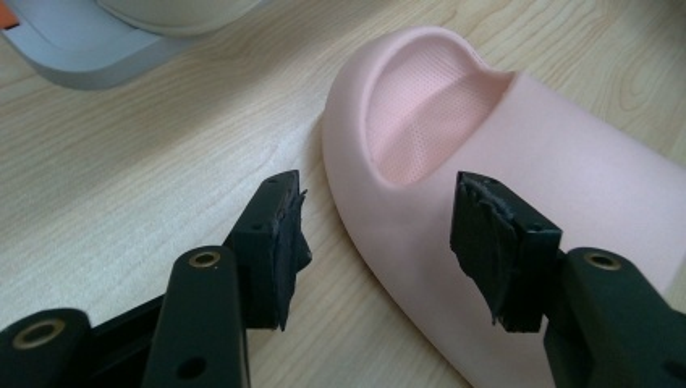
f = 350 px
In this image, pixel (335, 262) is behind pixel (245, 233) by roughly eight centimetres.
